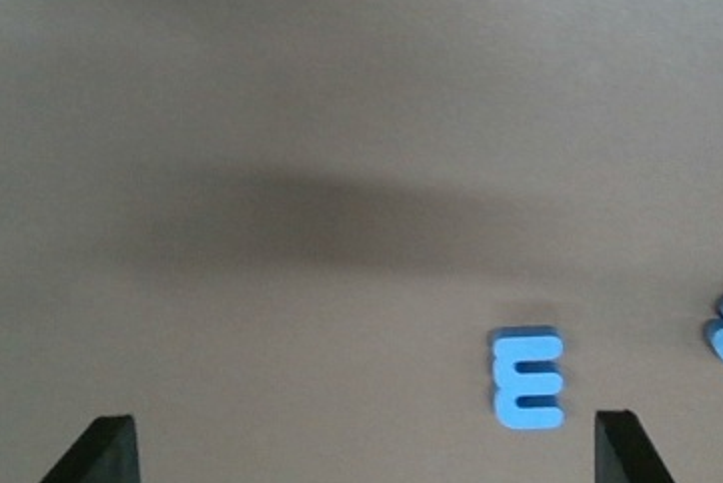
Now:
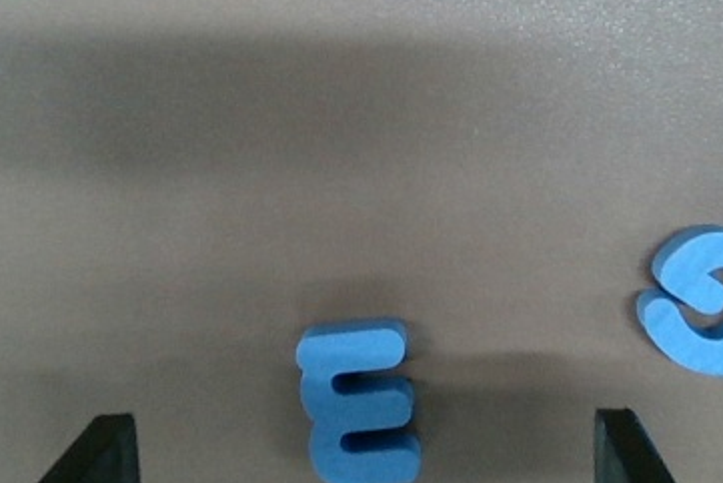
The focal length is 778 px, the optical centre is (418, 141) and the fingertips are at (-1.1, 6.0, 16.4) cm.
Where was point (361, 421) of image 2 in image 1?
[530, 390]
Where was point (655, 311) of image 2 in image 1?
[721, 335]
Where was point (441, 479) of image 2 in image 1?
[574, 426]
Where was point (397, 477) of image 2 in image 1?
[548, 423]
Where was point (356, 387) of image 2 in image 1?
[529, 369]
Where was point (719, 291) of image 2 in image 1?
out of view
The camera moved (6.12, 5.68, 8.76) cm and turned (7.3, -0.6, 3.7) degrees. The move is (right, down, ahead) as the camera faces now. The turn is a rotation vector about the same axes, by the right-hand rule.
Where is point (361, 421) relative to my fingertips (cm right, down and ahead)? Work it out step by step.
Match in image 1: (530, 390)
Lens distortion: small
Without the rotation = (530, 390) rotated by (-7.3, 0.6, -3.7) degrees = (564, 496)
Disparity in x = 564 - 361 = 203 px
Pixels from centre = 564 - 418 = 146 px
Depth = (focal length × move right - pixels from centre × move ahead) / disparity = (778 × 6.12 - 146 × 8.76) / 203 = (4761.36 - 1278.96) / 203 = 3482.4 / 203 = 17.2 cm
Right of the camera = (x - centre x) × depth / focal length = (361 - 418) × 17.2 / 778 = -1.3 cm
Down from the camera = (y - centre y) × depth / focal length = (421 - 141) × 17.2 / 778 = 6.2 cm
From the fingertips = (right, down, depth) - fingertips = (-1.3, 6.2, 17.2) - (-1.1, 6.0, 16.4) = (-0.2, 0.2, 0.8) cm
Between the fingers? maybe
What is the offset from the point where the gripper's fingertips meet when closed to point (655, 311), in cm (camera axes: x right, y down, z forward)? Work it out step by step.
Match in image 1: (721, 335)
Lens distortion: small
Without the rotation = (721, 335) rotated by (-7.3, 0.6, -3.7) degrees = (758, 424)
Disparity in y = 424 - 311 = 113 px
Pixels from centre = 424 - 141 = 283 px
Depth = (focal length × move down - pixels from centre × move ahead) / disparity = (778 × 5.68 - 283 × 8.76) / 113 = (4419.04 - 2479.08) / 113 = 1939.96 / 113 = 17.2 cm
Right of the camera = (x - centre x) × depth / focal length = (655 - 418) × 17.2 / 778 = 5.2 cm
Down from the camera = (y - centre y) × depth / focal length = (311 - 141) × 17.2 / 778 = 3.8 cm
From the fingertips = (right, down, depth) - fingertips = (5.2, 3.8, 17.2) - (-1.1, 6.0, 16.4) = (6.3, -2.2, 0.8) cm
Between the fingers? no
